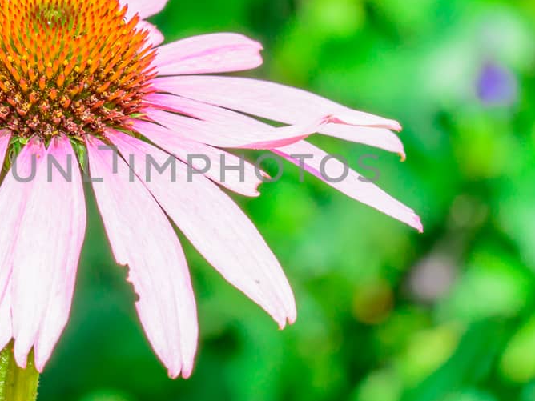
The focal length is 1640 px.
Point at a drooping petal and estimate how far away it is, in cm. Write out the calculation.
Position in the image: (292, 152)
Opposite edges: (158, 101), (420, 222)
Apparent size = √((420 − 158)² + (222 − 101)²) = 289 px
True size ≈ 4.0 cm
Depth = focal length × true size / apparent size = 1640 × 4.0 / 289 = 22.7 cm
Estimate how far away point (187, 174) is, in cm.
22.2
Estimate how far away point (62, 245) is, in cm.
20.9
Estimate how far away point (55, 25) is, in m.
0.261
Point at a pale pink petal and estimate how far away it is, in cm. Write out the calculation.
Position in the image: (284, 106)
Opposite edges: (156, 78), (400, 139)
Apparent size = √((400 − 156)² + (139 − 78)²) = 252 px
True size ≈ 3.7 cm
Depth = focal length × true size / apparent size = 1640 × 3.7 / 252 = 24.1 cm
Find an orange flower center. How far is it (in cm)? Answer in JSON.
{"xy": [50, 60], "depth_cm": 25.6}
